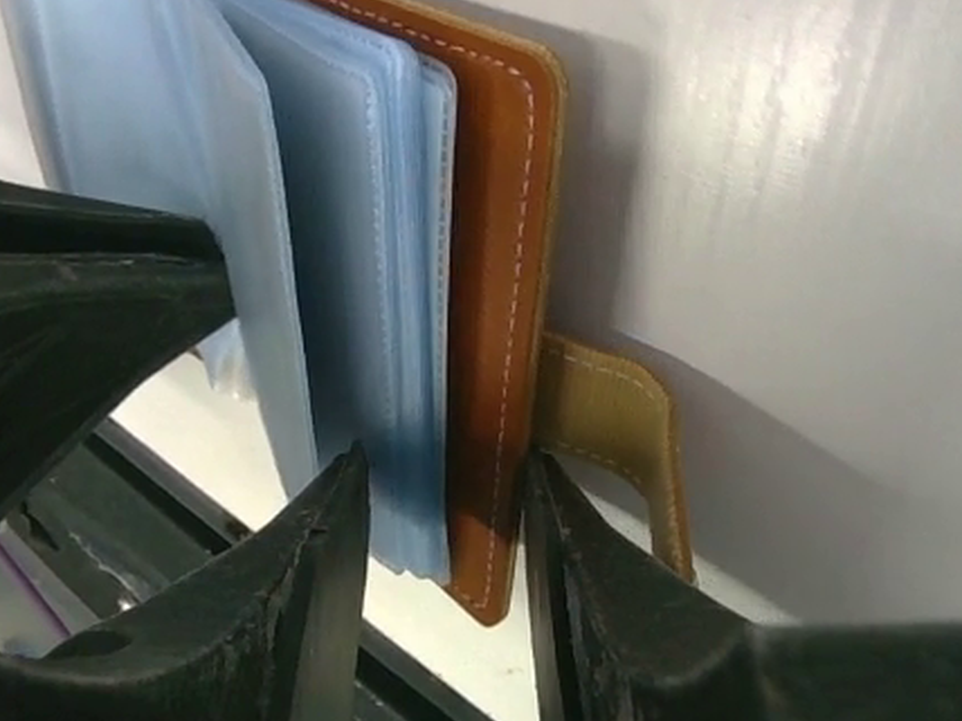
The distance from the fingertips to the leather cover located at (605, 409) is 3.2 centimetres.
